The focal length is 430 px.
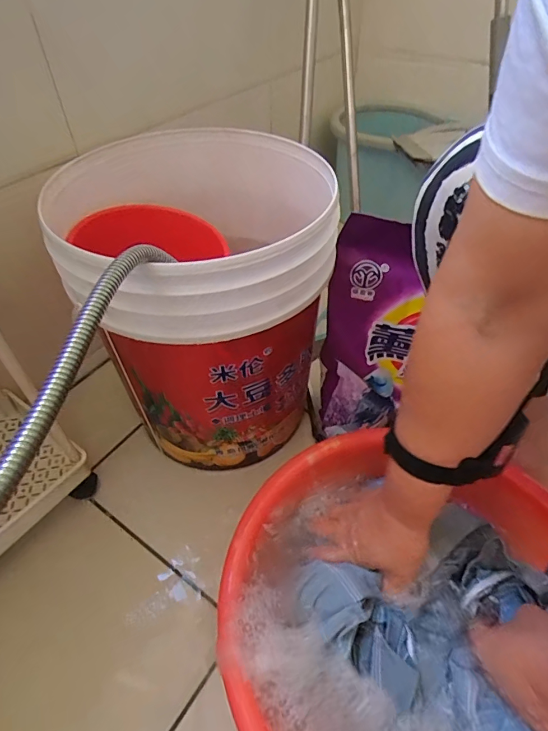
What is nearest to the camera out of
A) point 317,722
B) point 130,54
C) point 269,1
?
point 317,722

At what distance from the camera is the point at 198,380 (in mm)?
457

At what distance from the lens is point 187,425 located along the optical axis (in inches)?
20.93

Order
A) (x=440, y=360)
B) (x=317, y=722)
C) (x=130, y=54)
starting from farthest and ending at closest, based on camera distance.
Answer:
(x=130, y=54) → (x=317, y=722) → (x=440, y=360)

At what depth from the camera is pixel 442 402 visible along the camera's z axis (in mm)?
309

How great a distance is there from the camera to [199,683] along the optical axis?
45.7 cm

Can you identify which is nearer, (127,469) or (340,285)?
(340,285)

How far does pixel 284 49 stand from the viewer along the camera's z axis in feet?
2.839

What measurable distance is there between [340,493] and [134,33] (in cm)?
52.5

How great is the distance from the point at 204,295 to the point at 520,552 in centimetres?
42.9

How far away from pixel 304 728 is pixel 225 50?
0.897 m

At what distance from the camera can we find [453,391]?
0.996ft

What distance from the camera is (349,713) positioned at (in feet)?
1.121

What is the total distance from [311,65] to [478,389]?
0.626 m

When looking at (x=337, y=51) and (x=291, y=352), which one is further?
(x=337, y=51)

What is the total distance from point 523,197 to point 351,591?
35.7cm

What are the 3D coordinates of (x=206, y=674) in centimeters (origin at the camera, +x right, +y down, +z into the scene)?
(-7.3, 33.5, 46.1)

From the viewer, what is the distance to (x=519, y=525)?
1.561 feet

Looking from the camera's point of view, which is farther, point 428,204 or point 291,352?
point 291,352

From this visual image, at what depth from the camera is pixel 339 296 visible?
1.785ft

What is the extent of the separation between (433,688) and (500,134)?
0.418 meters

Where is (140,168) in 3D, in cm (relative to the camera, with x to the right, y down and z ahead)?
(-16.9, -24.9, 53.8)

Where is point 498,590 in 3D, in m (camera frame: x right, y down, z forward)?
(0.224, 0.224, 0.423)
